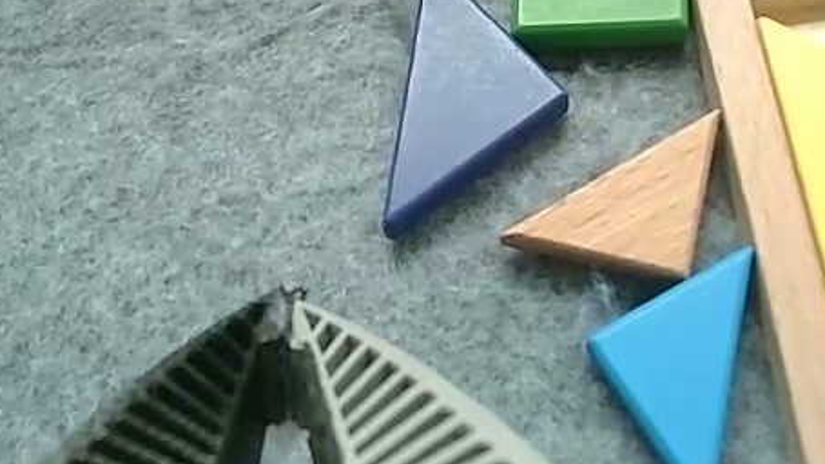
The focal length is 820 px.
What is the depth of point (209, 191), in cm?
18.7
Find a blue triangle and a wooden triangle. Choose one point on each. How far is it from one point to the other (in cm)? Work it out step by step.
Blue triangle: at (477, 98), depth ≈ 16.8 cm
Wooden triangle: at (631, 220), depth ≈ 15.1 cm
Offset across the image ≈ 3.5 cm
Depth offset = 16.8 − 15.1 = 1.7 cm
Total distance = √(offset across the image² + depth offset²) = √(3.5² + 1.7²) = 3.9 cm
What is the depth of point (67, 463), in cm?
9.1
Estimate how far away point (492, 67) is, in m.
0.169
